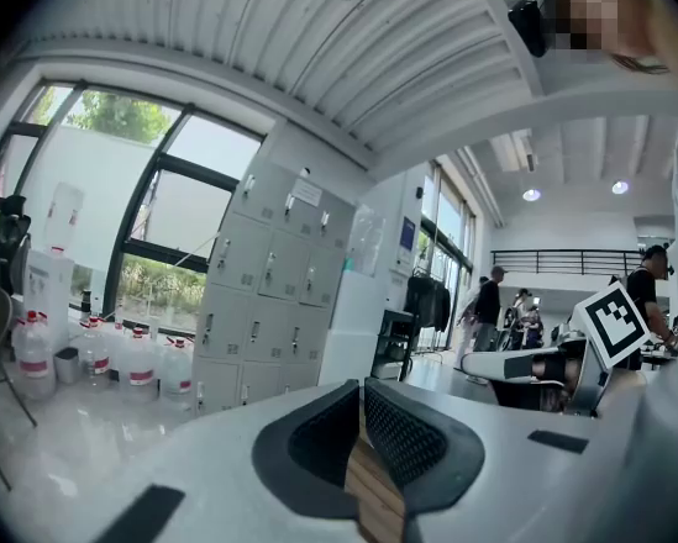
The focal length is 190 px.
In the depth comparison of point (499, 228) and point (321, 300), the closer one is point (321, 300).
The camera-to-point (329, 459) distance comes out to 0.06 m.
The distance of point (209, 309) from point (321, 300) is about 0.76 m.
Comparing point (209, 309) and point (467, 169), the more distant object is point (467, 169).
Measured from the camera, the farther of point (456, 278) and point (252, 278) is point (456, 278).
